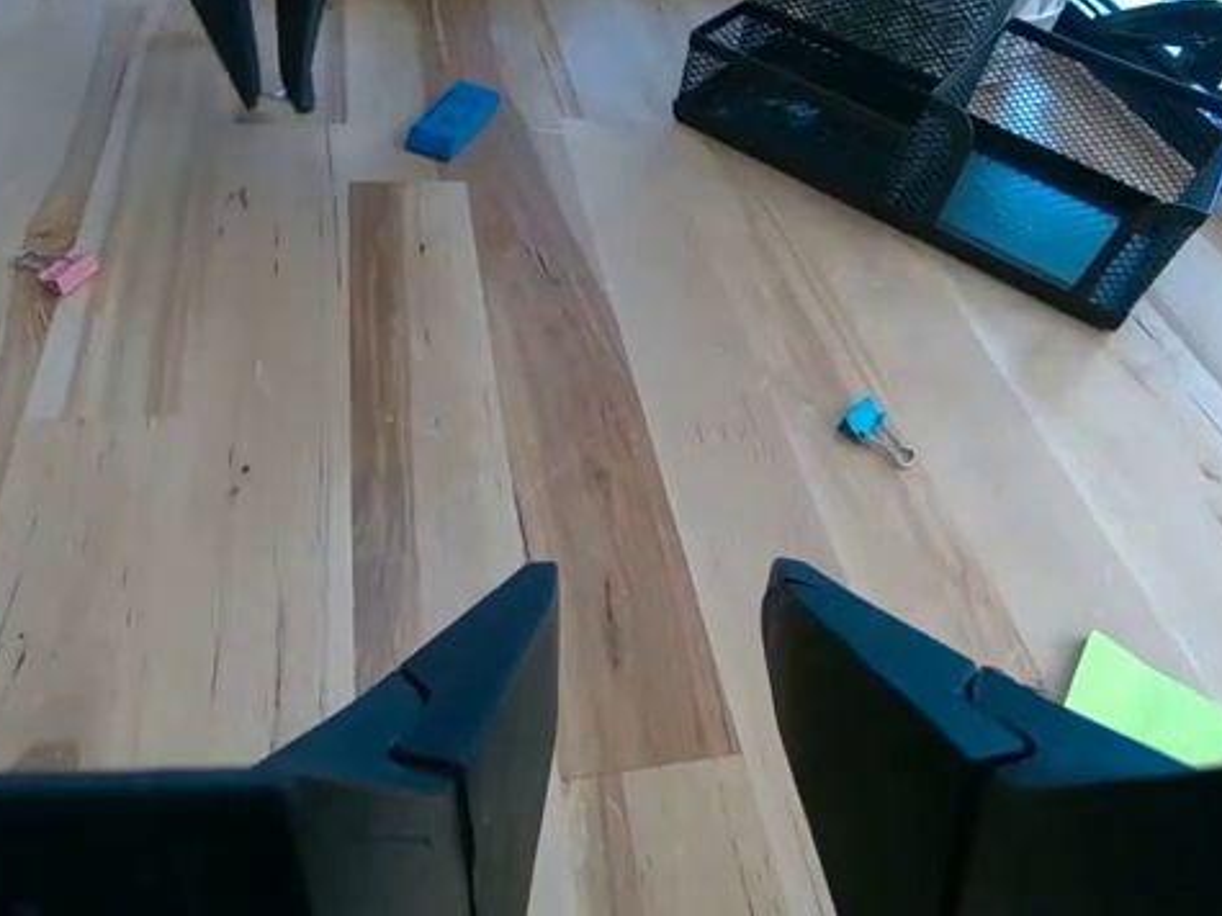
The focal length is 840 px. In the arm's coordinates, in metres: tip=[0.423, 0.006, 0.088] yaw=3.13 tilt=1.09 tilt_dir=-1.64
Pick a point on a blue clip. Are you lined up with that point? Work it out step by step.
Blue clip: at (865, 430)
Spot straight below the gripper: (591, 834)
Offset right in the picture: about 0.084 m
Offset up in the picture: about 0.122 m
Picture right, in the arm's axes = (cos(yaw), sin(yaw)) = (cos(3.13), sin(3.13)) = (-1.000, 0.012)
Picture up, in the arm's axes = (-sin(yaw), cos(yaw)) = (-0.012, -1.000)
Move = offset right * picture right + offset up * picture up = 0.084 * (-1.000, 0.012) + 0.122 * (-0.012, -1.000) = (-0.085, -0.121) m
New position = tip + move = (0.423, 0.006) + (-0.085, -0.121) = (0.338, -0.115) m
Length of the move = sqrt((-0.085)^2 + (-0.121)^2) = 0.148 m
Lined up (within 0.02 m)? 0.148 >= 0.02, so no
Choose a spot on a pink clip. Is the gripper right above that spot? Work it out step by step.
Pink clip: at (60, 274)
Spot straight below the gripper: (591, 834)
Offset right in the picture: about -0.172 m
Offset up in the picture: about 0.158 m
Picture right, in the arm's axes = (cos(yaw), sin(yaw)) = (cos(3.13), sin(3.13)) = (-1.000, 0.012)
Picture up, in the arm's axes = (-sin(yaw), cos(yaw)) = (-0.012, -1.000)
Move = offset right * picture right + offset up * picture up = -0.172 * (-1.000, 0.012) + 0.158 * (-0.012, -1.000) = (0.170, -0.160) m
New position = tip + move = (0.423, 0.006) + (0.170, -0.160) = (0.593, -0.154) m
Length of the move = sqrt(0.170^2 + (-0.160)^2) = 0.233 m
Lined up (within 0.02 m)? 0.233 >= 0.02, so no
